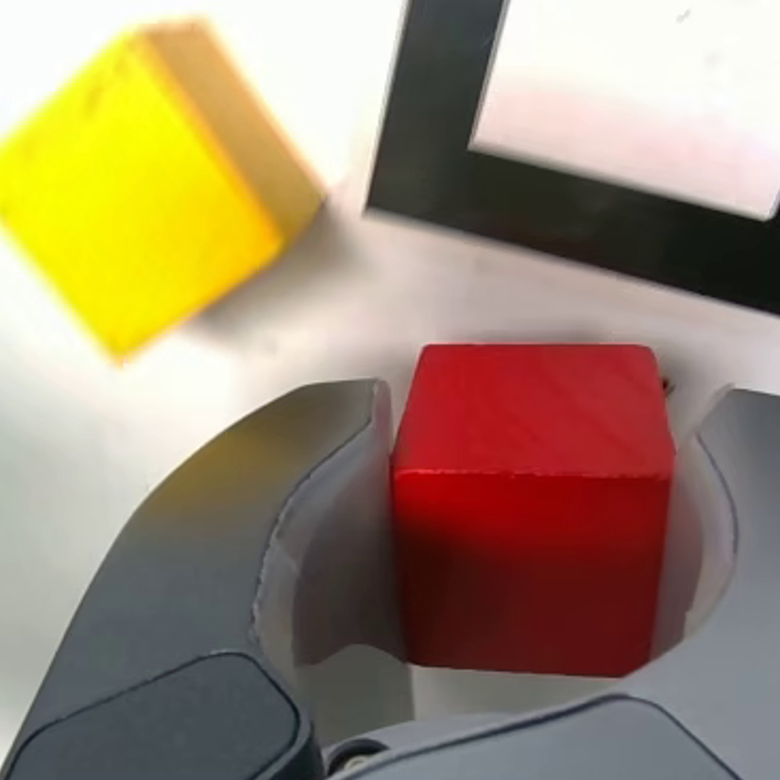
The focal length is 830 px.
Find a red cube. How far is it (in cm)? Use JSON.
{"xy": [532, 500], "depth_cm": 11.5}
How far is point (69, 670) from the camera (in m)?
0.08
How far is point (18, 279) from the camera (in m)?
0.19
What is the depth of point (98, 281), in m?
0.14
